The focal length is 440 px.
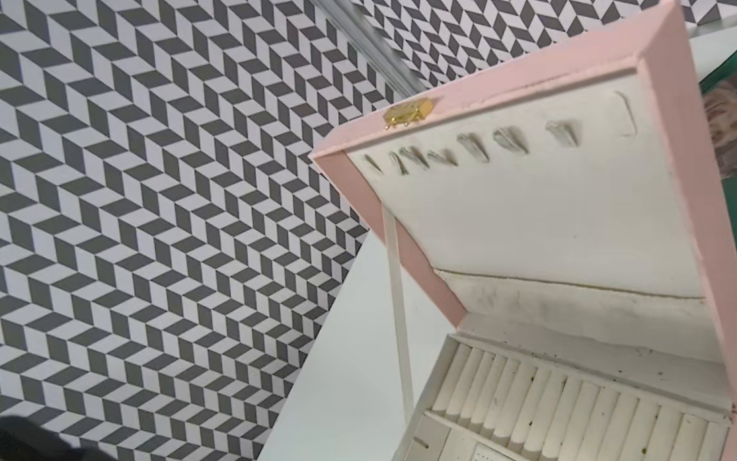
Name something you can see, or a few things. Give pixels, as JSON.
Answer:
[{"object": "ring rolls", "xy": [575, 434]}]

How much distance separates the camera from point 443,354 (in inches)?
14.17

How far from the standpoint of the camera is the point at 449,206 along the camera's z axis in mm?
260

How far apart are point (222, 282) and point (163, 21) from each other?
12.00 inches

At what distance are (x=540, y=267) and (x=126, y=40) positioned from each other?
1.907ft

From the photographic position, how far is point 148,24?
65.3 centimetres

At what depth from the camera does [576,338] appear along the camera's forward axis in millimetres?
268

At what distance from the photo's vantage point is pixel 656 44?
0.390ft

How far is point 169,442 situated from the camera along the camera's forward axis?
661 millimetres

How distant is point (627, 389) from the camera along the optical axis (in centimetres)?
22.5

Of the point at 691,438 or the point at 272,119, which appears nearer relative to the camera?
the point at 691,438

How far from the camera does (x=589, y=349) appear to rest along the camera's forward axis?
257mm

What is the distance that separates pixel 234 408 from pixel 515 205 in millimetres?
620

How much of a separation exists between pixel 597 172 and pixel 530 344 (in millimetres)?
168

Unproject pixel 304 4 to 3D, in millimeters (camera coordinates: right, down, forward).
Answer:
(-79, -299, 752)

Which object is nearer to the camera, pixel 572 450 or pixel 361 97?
pixel 572 450

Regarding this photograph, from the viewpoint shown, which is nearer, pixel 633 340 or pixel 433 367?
pixel 633 340

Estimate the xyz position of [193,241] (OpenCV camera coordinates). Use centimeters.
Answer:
(-22.4, 2.2, 67.7)
